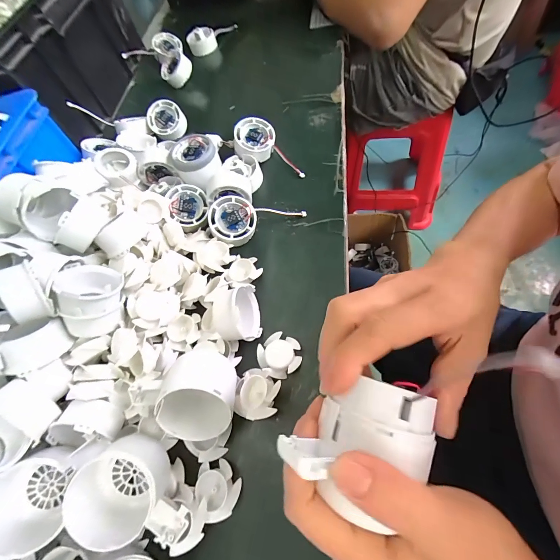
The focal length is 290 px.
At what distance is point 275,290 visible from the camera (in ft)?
1.07

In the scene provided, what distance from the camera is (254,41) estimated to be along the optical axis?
1.967 ft

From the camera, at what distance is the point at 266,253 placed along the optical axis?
0.34 metres

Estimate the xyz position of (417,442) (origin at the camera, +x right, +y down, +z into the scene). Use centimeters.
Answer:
(6.4, 7.6, 13.7)

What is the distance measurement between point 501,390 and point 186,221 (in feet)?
1.51

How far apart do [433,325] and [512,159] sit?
1.46 metres

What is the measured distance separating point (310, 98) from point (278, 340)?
0.38 meters

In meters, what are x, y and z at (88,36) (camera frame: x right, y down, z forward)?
(-0.310, -0.395, 0.478)

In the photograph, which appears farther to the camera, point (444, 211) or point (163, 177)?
point (444, 211)

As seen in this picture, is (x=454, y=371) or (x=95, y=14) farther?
(x=95, y=14)

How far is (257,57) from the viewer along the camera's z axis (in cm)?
59.5

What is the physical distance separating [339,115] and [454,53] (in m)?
0.46

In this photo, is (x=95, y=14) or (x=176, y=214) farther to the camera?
(x=95, y=14)

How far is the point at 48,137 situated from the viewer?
1.302ft

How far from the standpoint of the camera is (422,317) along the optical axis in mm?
152

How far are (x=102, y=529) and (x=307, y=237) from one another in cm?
30.9

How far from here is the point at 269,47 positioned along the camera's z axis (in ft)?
1.95

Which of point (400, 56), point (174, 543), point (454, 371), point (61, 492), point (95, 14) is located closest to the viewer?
point (454, 371)

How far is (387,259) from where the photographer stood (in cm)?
93.9

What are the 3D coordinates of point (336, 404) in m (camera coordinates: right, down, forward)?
(0.030, 0.065, 0.155)

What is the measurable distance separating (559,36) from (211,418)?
2.62 meters

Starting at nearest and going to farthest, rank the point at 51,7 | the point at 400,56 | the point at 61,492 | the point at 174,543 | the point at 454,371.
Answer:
the point at 454,371
the point at 174,543
the point at 61,492
the point at 51,7
the point at 400,56

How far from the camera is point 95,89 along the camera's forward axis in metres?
0.49
